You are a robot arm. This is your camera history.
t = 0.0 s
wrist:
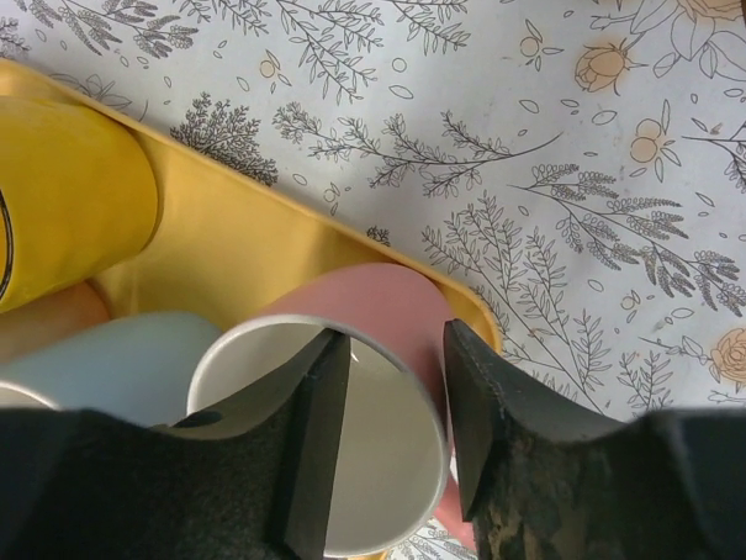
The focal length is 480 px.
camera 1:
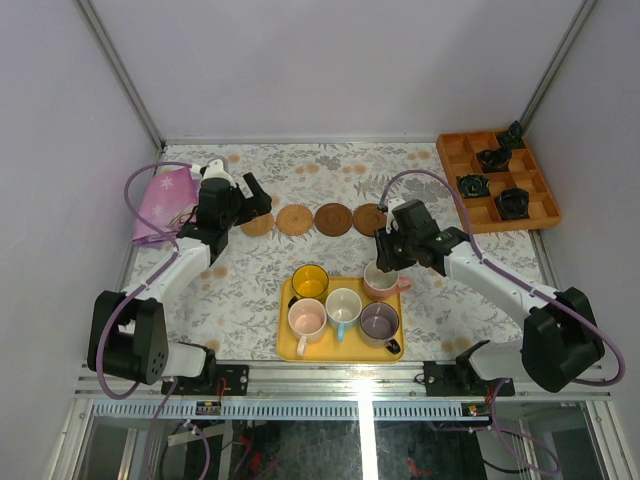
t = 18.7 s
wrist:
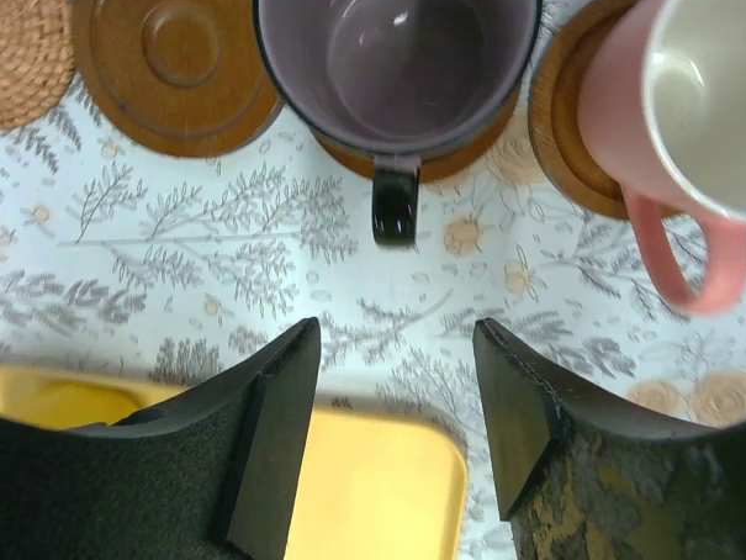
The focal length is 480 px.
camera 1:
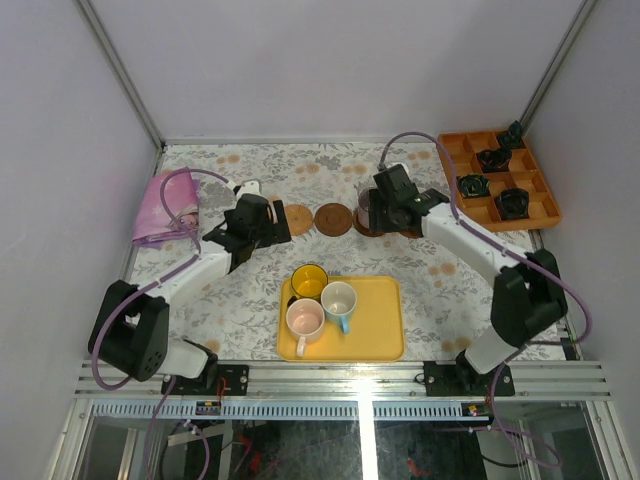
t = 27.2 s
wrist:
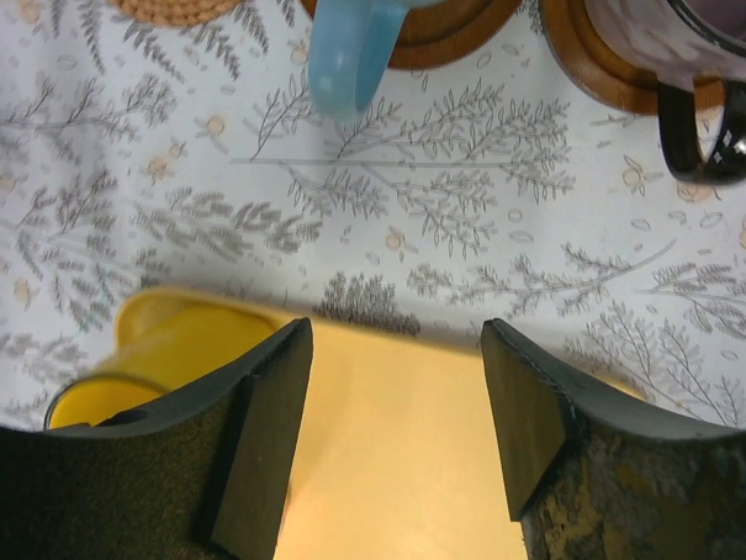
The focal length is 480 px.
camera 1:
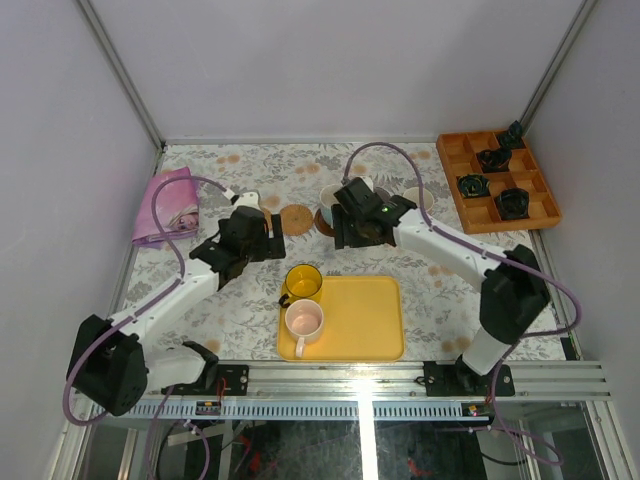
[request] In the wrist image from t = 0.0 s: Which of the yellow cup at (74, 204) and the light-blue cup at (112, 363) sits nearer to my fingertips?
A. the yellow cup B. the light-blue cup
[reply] B. the light-blue cup
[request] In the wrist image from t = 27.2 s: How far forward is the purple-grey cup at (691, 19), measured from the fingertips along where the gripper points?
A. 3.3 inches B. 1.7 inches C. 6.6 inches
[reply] B. 1.7 inches
